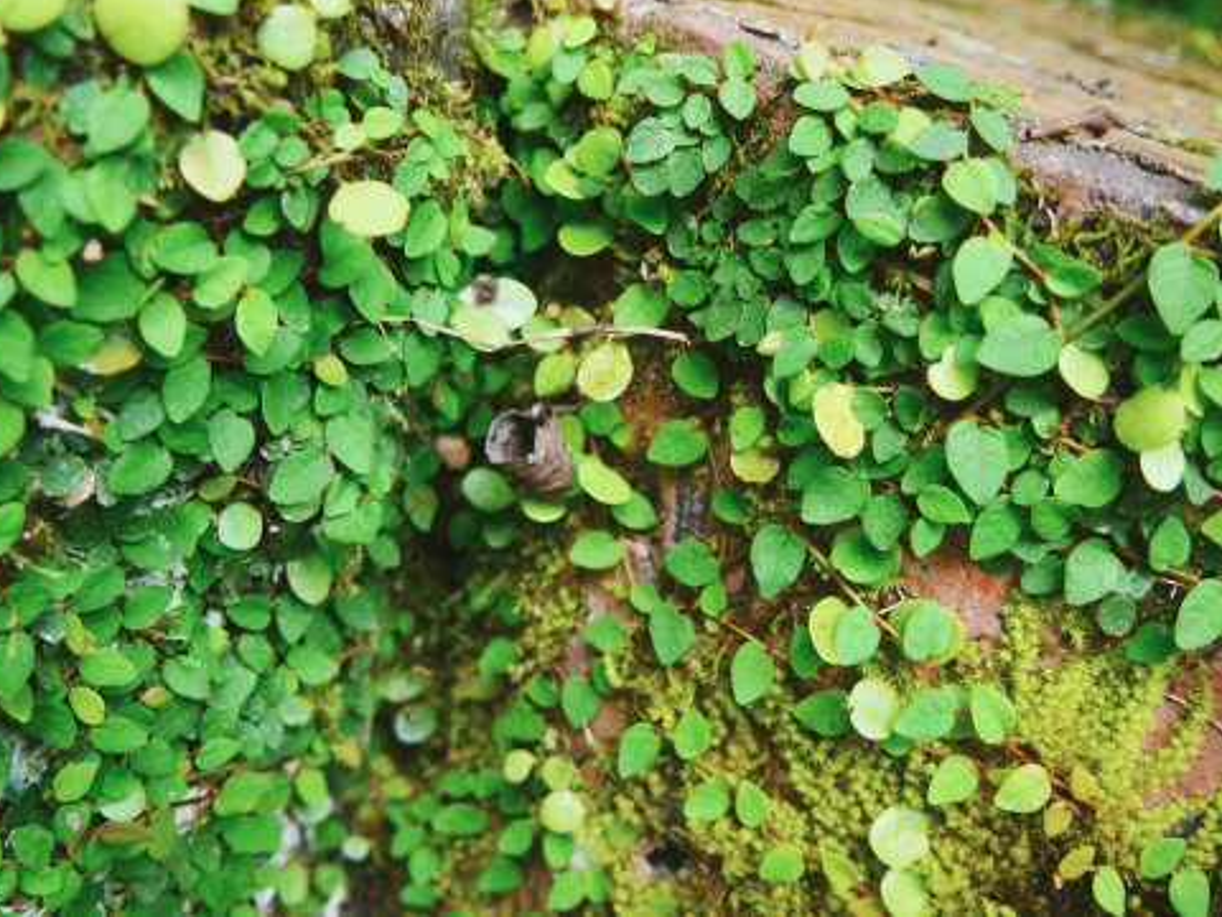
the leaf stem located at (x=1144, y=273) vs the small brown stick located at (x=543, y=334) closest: leaf stem
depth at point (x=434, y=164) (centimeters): 37
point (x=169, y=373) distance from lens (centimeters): 35
